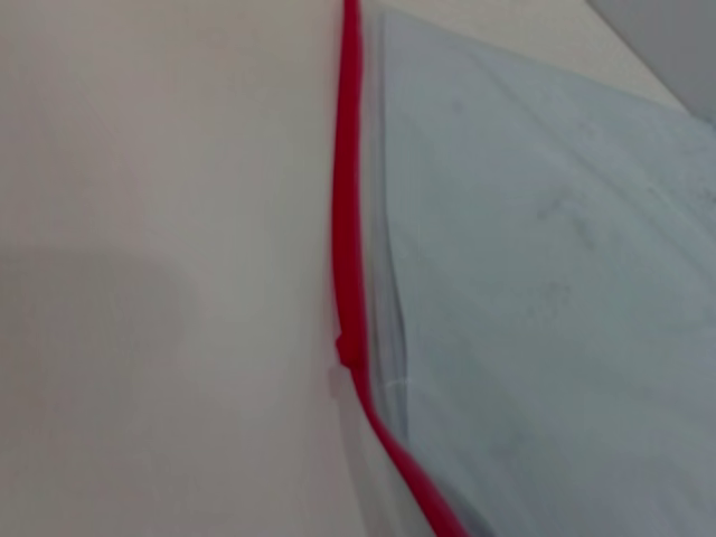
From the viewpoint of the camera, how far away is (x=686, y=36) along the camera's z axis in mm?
405

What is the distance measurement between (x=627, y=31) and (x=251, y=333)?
336mm

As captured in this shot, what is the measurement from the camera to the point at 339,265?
25.2cm

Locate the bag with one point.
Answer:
(537, 257)

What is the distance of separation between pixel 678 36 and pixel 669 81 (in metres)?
0.03

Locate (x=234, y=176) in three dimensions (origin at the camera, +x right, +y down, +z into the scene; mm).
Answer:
(-47, -34, 245)

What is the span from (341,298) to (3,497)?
121 millimetres

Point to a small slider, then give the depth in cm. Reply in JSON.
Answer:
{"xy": [345, 356], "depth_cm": 23.6}

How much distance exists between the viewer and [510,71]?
14.52 inches

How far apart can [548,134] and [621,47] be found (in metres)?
0.12

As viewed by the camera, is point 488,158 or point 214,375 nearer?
point 214,375

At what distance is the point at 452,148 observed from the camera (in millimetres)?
321

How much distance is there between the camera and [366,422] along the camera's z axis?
22.8cm

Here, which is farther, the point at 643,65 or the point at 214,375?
the point at 643,65

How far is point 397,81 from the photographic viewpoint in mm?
329

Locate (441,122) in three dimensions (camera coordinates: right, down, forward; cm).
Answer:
(3.6, -7.1, 32.6)

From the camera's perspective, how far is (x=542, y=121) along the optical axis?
0.36m

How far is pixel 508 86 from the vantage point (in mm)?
361

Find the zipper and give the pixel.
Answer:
[349, 224]

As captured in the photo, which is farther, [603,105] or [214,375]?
[603,105]
